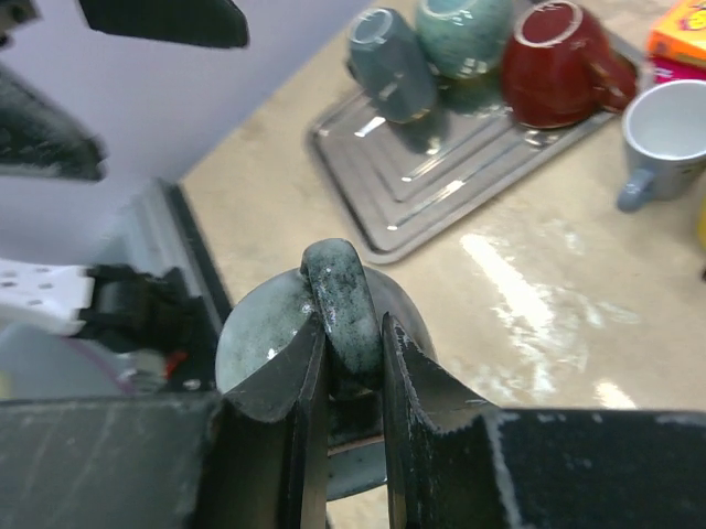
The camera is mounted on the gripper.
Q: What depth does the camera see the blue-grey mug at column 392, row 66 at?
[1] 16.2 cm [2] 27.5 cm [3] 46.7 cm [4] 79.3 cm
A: [3] 46.7 cm
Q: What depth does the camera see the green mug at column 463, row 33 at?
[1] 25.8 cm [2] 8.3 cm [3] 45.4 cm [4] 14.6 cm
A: [3] 45.4 cm
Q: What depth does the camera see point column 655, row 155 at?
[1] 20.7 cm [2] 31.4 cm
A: [2] 31.4 cm
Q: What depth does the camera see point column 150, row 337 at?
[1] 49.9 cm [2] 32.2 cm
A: [1] 49.9 cm
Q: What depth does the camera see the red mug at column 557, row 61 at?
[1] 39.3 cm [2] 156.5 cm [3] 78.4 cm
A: [1] 39.3 cm
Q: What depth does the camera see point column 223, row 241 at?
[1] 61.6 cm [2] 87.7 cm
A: [1] 61.6 cm
